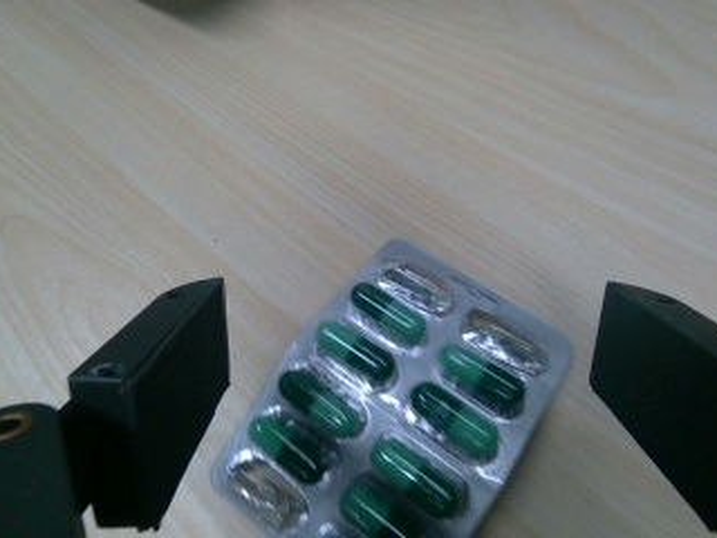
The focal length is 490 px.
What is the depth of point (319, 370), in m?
0.116
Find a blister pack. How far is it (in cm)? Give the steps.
Location: (375, 449)
Edge pixels: (286, 352), (501, 489)
Apparent size = sqrt((501 - 286)^2 + (489 - 352)^2) = 255 px
Actual size ≈ 5.7 cm
Distance = focal length * actual size / apparent size = 490 * 5.7 / 255 = 11.0 cm
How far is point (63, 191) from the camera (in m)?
0.162
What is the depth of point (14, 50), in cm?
19.4
